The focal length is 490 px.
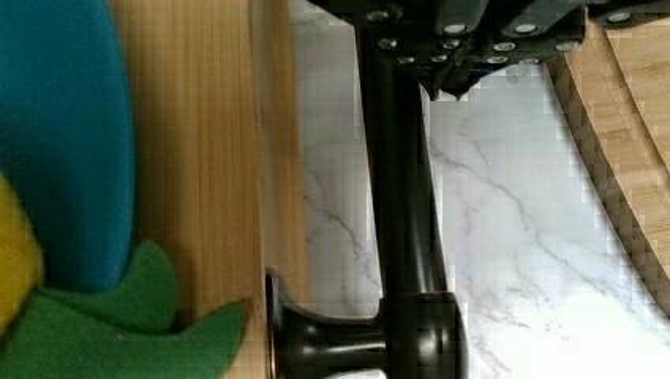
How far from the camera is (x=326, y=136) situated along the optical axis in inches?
9.54

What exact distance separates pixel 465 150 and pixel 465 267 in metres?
0.056

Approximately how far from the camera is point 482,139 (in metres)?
0.235

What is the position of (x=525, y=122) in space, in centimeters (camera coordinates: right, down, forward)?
(8.9, -3.0, 23.8)

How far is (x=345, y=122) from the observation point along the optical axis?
244 mm

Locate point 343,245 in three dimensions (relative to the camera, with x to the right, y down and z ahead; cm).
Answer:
(0.1, 2.9, 22.8)

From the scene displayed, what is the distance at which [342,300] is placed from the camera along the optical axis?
0.727 ft

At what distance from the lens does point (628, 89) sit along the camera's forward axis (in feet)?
0.772

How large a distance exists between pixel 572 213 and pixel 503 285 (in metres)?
0.047

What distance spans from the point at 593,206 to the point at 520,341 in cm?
7.2

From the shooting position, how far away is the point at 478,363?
21.2 centimetres

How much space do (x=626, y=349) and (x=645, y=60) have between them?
0.451 ft

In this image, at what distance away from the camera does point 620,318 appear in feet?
0.712

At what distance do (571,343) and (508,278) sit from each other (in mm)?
38

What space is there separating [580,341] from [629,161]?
0.280 ft

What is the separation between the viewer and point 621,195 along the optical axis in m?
0.224

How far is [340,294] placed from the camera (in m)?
0.222

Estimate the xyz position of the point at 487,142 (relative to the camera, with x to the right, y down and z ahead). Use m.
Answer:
(0.070, -0.020, 0.235)
